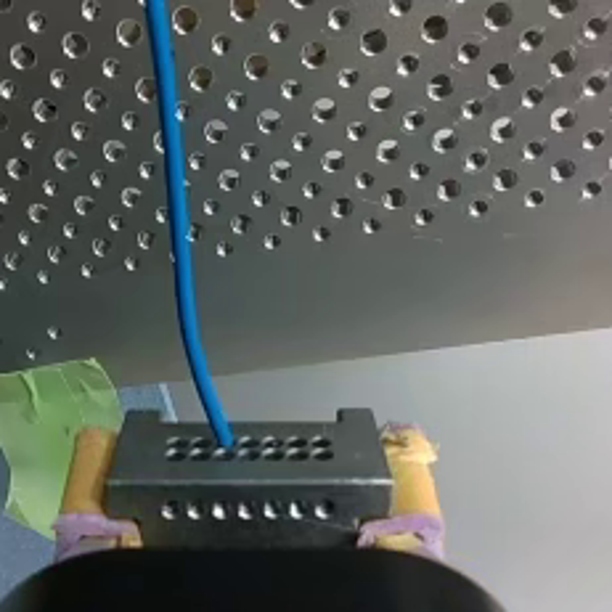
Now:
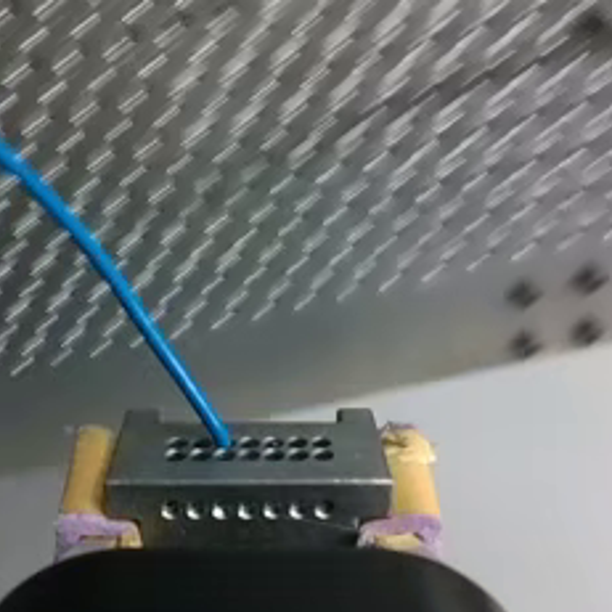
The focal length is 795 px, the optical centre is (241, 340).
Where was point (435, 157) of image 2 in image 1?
out of view
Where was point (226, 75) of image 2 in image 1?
out of view
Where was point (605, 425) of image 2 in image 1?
out of view
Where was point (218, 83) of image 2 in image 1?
out of view
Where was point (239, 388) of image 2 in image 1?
out of view
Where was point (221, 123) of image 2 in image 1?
out of view
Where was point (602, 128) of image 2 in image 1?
out of view
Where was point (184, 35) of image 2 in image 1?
out of view
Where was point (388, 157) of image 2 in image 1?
out of view
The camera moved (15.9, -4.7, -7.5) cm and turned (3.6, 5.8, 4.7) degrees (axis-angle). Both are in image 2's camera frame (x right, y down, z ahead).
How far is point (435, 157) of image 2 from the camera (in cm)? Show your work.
In image 1: out of view, so can't triangulate
Depth by eye ≈ 33.6 cm
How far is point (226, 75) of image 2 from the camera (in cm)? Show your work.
In image 1: out of view, so can't triangulate
Depth by eye ≈ 31.2 cm
